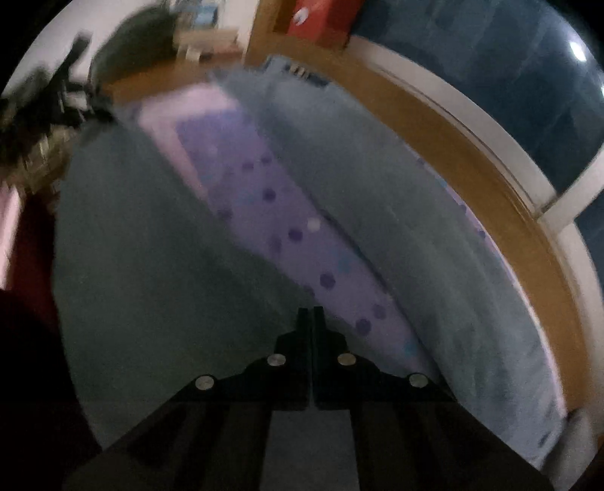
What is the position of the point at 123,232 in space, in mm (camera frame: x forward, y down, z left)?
(158, -17, 160)

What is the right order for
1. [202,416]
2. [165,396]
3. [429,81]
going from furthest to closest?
[429,81], [165,396], [202,416]

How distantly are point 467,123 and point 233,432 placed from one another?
1.502 feet

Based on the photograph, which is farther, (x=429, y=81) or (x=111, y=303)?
(x=429, y=81)

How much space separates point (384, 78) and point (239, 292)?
44.5 centimetres

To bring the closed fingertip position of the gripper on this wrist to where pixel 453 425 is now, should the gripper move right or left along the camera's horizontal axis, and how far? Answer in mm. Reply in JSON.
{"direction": "right", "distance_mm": 45}

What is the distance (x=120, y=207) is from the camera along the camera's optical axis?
16.8cm

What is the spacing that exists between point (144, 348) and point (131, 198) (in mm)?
143

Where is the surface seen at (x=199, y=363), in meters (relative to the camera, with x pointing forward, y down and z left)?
(0.130, 0.073, 0.070)

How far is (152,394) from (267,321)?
10.3 centimetres

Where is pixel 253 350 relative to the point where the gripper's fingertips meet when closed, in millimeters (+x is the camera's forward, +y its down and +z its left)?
(13, 29, 35)

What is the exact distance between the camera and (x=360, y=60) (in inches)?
13.43

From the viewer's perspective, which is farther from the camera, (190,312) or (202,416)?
(190,312)

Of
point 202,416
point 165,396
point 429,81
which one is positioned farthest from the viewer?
point 429,81

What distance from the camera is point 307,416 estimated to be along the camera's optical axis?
0.130m

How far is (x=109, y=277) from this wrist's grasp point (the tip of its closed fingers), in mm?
162

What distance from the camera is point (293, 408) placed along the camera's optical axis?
0.225 ft

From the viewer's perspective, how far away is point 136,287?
0.467 feet

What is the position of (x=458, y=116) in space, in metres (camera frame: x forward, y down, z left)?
(0.278, -0.231, -0.262)

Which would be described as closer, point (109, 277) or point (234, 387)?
point (234, 387)

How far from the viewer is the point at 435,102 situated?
295 millimetres

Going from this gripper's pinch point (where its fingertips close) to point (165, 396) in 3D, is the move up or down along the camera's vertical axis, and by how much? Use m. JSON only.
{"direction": "down", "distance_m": 0.060}

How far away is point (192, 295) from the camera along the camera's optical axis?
15.1 cm

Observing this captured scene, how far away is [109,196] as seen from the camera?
17.0 cm

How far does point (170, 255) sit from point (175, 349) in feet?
0.240

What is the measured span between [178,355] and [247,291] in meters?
0.070

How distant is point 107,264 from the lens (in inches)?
5.59
